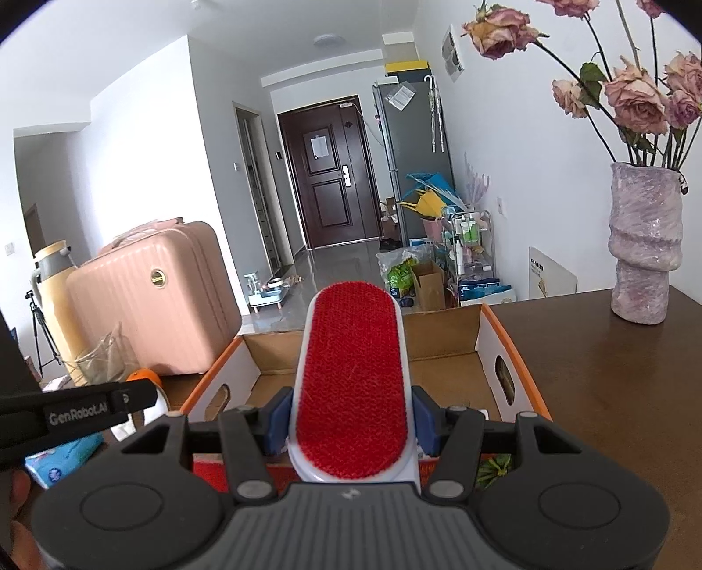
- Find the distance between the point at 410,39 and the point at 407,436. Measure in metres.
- roughly 3.866 metres
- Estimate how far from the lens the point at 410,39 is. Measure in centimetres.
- Looks like 249.2 centimetres.
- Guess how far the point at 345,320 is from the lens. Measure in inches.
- 6.3 inches.
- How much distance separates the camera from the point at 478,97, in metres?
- The depth is 1.431 metres.
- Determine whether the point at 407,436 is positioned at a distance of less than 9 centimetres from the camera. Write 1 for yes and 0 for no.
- 0
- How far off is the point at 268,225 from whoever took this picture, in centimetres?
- I'd estimate 362.2 centimetres.
